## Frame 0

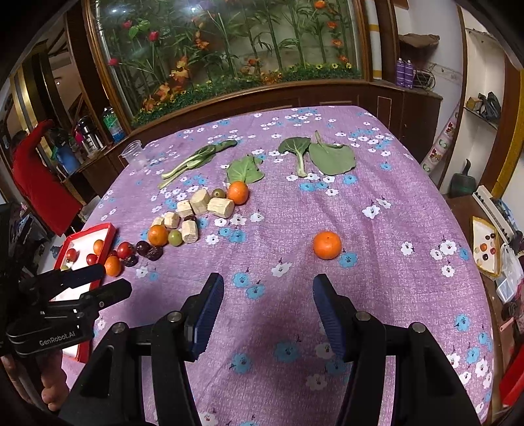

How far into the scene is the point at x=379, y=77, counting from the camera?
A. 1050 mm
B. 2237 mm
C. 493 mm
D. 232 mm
A. 1050 mm
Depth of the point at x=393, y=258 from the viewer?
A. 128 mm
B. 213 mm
B. 213 mm
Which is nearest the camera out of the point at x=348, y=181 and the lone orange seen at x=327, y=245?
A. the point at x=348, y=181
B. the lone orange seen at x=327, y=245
B. the lone orange seen at x=327, y=245
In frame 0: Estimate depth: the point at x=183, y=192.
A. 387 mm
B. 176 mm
A. 387 mm
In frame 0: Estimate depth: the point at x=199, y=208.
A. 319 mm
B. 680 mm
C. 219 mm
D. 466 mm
A. 319 mm
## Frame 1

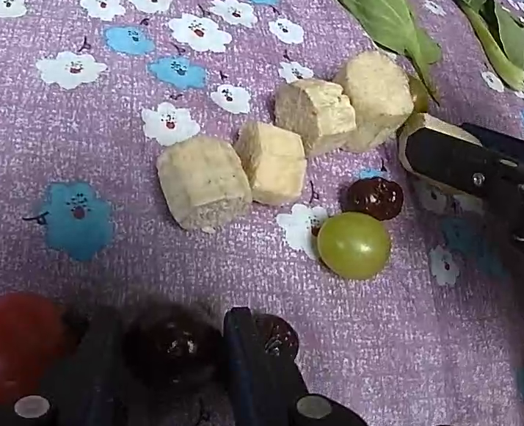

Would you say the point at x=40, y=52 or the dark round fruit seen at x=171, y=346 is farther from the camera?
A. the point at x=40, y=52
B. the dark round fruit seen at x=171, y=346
A. the point at x=40, y=52
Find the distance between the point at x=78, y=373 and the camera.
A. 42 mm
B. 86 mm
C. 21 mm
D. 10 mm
B. 86 mm
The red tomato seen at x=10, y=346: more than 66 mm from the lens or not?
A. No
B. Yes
B. Yes
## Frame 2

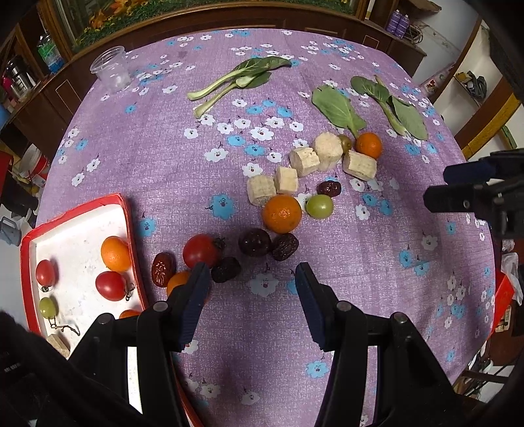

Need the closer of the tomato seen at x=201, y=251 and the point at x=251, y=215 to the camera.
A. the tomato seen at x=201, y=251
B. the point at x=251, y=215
A. the tomato seen at x=201, y=251
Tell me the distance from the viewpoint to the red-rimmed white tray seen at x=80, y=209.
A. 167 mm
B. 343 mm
A. 167 mm
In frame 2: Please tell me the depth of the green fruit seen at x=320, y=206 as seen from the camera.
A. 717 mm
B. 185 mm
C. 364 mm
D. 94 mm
B. 185 mm
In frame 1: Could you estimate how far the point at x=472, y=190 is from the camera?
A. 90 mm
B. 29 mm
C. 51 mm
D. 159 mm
D. 159 mm
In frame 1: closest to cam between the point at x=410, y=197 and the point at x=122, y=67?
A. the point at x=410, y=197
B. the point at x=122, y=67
B. the point at x=122, y=67
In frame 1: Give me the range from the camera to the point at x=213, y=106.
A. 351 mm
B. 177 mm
B. 177 mm
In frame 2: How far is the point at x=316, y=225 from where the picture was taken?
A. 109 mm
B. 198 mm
B. 198 mm
